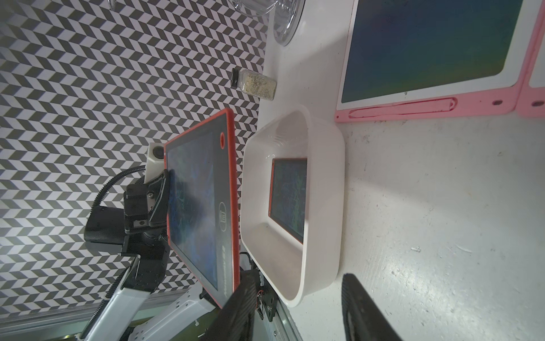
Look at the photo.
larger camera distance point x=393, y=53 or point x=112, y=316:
Point x=112, y=316
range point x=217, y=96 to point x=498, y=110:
67.5cm
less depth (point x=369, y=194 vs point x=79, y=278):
Point x=369, y=194
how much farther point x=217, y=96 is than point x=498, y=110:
52.3cm
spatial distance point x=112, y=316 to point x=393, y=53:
60.4cm
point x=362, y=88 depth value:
23.9cm
